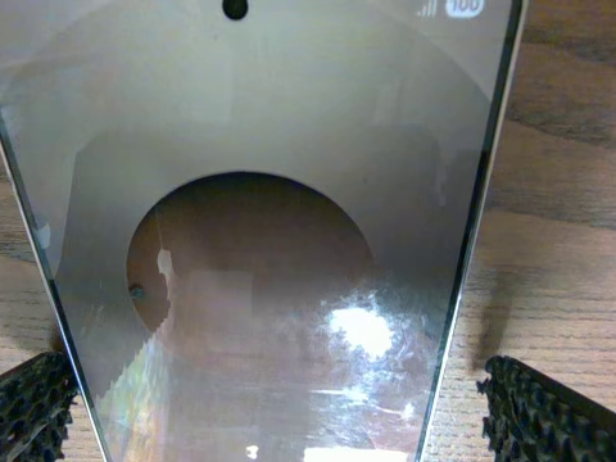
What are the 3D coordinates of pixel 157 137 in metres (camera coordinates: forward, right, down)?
(0.068, -0.025, -0.015)

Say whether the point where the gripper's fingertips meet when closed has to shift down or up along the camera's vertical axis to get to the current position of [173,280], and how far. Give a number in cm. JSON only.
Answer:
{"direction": "up", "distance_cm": 2.4}

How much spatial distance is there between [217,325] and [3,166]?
5.0 cm

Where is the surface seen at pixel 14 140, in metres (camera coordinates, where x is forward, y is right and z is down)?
(0.068, -0.050, -0.015)

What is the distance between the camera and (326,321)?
3.49 inches

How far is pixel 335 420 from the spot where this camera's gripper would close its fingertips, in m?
0.019

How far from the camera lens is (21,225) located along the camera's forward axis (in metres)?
0.078

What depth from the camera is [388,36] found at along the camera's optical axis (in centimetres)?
6.3

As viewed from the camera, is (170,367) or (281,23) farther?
(170,367)

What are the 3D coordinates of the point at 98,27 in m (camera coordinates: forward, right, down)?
(0.060, -0.031, -0.030)

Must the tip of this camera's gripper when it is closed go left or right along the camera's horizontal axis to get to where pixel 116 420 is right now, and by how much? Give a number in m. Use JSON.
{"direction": "left", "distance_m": 0.041}

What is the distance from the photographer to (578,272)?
9.0cm

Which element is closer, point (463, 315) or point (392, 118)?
point (392, 118)

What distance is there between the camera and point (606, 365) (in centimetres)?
10.3

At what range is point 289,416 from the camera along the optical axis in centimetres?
10.1

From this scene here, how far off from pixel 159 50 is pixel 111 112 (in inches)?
0.52

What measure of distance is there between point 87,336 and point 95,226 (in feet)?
0.090

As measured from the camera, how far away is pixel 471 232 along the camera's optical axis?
0.081 m

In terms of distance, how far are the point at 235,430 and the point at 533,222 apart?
0.271 ft

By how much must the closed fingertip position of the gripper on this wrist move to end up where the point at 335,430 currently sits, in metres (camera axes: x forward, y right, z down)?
(0.009, 0.012, 0.016)

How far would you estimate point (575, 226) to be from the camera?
85mm

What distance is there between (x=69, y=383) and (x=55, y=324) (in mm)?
14

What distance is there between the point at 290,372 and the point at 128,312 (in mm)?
38

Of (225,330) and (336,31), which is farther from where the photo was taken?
(225,330)

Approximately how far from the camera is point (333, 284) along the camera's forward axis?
0.084 meters
